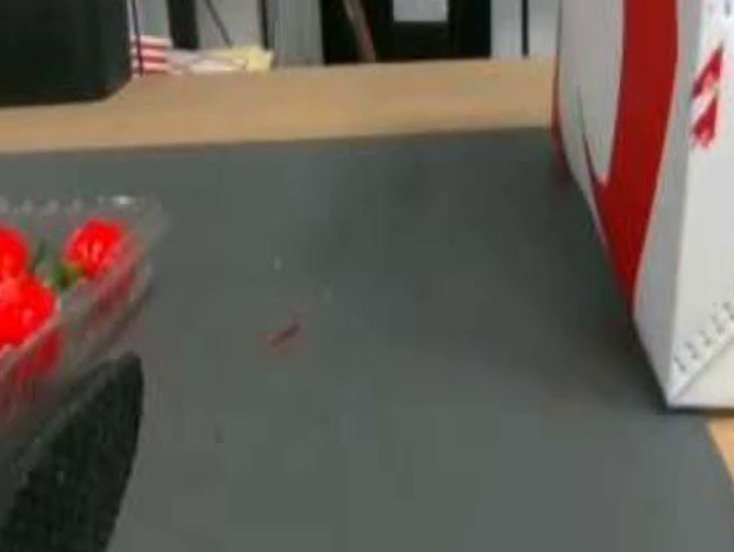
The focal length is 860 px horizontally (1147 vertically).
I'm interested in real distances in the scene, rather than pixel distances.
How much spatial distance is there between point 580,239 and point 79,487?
0.329 m

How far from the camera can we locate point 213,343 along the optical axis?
1.114 feet

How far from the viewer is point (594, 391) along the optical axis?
283 mm

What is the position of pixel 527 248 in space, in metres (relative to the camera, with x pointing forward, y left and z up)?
(0.398, -0.076, 0.009)

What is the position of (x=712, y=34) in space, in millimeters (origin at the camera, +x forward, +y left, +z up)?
(233, -95, 50)

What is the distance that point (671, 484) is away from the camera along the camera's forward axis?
0.771 feet

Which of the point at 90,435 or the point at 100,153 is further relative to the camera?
the point at 100,153

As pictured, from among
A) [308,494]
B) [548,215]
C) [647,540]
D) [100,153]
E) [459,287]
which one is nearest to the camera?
[647,540]

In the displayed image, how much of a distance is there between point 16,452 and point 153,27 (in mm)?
1441

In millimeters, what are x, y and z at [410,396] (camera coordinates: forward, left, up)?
(292, -15, -31)

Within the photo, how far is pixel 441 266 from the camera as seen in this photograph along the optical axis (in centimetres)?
38.9

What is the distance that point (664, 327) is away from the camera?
26.4 cm

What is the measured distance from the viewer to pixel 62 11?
2.415ft

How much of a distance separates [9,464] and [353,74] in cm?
71.6

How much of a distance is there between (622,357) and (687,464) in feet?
0.199

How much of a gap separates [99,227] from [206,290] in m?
0.049

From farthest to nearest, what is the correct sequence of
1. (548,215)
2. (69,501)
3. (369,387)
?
(548,215) > (369,387) > (69,501)

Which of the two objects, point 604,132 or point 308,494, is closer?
point 308,494

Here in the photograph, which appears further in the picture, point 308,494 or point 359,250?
point 359,250

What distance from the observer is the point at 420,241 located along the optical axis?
0.417 metres

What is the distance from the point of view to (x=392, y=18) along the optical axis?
283.2cm

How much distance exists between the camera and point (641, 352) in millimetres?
304

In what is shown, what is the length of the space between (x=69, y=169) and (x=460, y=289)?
315 mm
